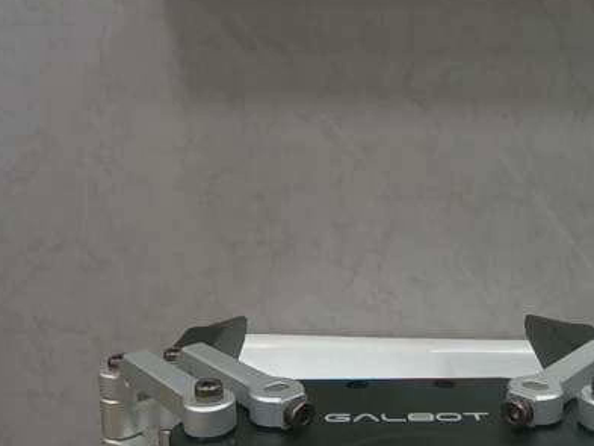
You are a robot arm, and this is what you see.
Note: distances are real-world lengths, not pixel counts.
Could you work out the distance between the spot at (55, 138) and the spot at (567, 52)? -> 502 millimeters
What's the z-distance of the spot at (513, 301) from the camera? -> 607 millimeters
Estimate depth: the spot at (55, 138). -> 596 millimeters
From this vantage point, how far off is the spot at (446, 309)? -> 613 millimeters
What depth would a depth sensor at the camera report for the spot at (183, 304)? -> 631 millimeters
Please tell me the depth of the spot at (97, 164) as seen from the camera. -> 599 millimeters
